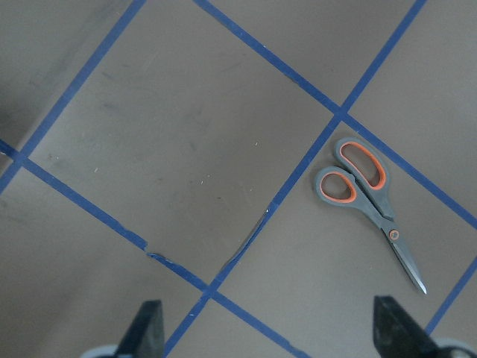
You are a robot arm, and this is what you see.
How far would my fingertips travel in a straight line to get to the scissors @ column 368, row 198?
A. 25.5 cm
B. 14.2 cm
A.
